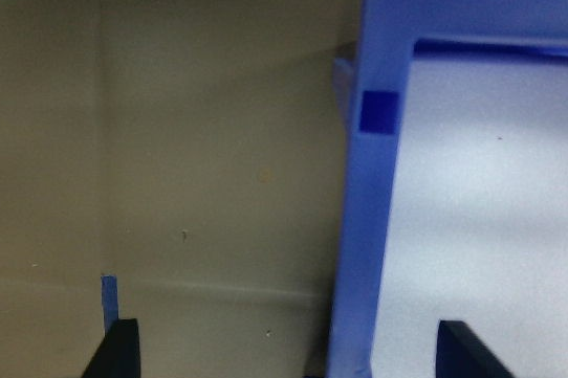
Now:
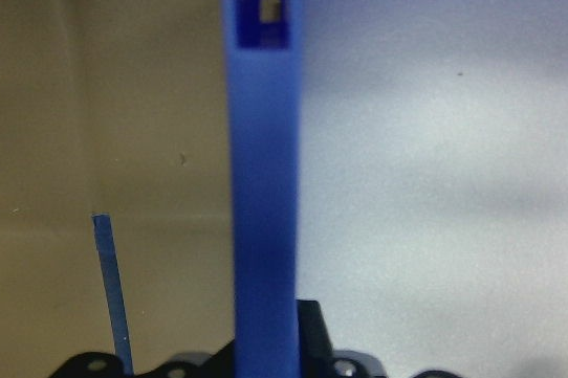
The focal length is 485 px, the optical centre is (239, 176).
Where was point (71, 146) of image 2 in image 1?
[89, 216]
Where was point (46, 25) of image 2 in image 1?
[79, 117]
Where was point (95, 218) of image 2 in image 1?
[104, 278]
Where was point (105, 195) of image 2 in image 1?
[114, 259]
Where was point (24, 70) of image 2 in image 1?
[56, 151]
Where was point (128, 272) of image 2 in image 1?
hidden
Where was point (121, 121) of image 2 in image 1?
[134, 200]
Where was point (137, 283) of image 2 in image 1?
hidden
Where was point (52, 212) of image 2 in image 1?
[66, 269]
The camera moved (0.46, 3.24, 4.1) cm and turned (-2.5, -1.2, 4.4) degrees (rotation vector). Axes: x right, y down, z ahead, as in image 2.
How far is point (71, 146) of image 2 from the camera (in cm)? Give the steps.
Match in image 1: (89, 216)
Lens distortion: small
Without the rotation = (89, 216) rotated by (2.5, 1.2, -4.4) degrees = (103, 205)
Disparity in y = 205 - 146 = 59 px
Pixels from centre = 205 - 176 = 29 px
Depth = (focal length × move down - pixels from centre × move ahead) / disparity = (485 × 3.24 - 29 × 4.1) / 59 = (1571.4 - 118.9) / 59 = 1452.5 / 59 = 24.6 cm
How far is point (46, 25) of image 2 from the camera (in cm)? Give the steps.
Match in image 1: (79, 117)
Lens distortion: small
Without the rotation = (79, 117) rotated by (2.5, 1.2, -4.4) degrees = (84, 108)
Disparity in y = 108 - 25 = 83 px
Pixels from centre = 108 - 176 = -68 px
Depth = (focal length × move down - pixels from centre × move ahead) / disparity = (485 × 3.24 - (-68) × 4.1) / 83 = (1571.4 - (-278.8)) / 83 = 1850.2 / 83 = 22.3 cm
